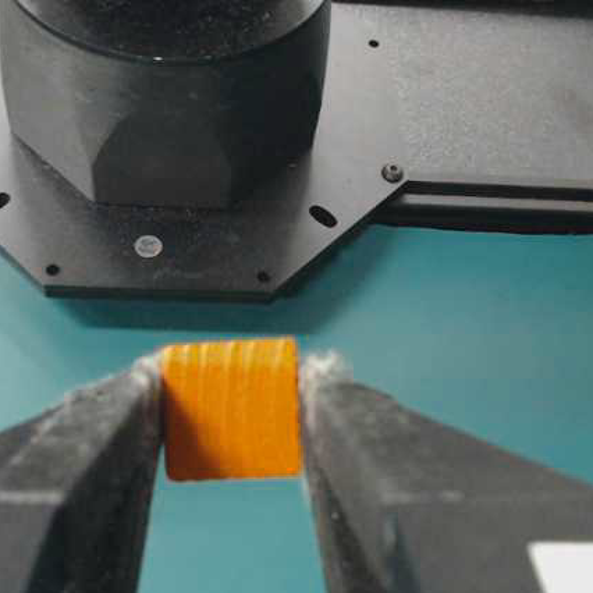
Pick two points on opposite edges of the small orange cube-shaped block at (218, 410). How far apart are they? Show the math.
Physical size ≈ 2.2 cm
Opposite edges: (163, 413), (300, 406)
Apparent size = √((300 - 163)² + (413 - 406)²) = 137 px
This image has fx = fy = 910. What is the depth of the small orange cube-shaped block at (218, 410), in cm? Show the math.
Depth = focal length × physical size / apparent size = 910 × 2.2 / 137 = 14.6 cm
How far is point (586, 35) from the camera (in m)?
0.475
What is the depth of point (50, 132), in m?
0.338
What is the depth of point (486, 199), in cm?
38.7
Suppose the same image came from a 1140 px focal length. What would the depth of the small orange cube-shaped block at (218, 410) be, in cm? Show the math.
Depth = focal length × physical size / apparent size = 1140 × 2.2 / 137 = 18.3 cm
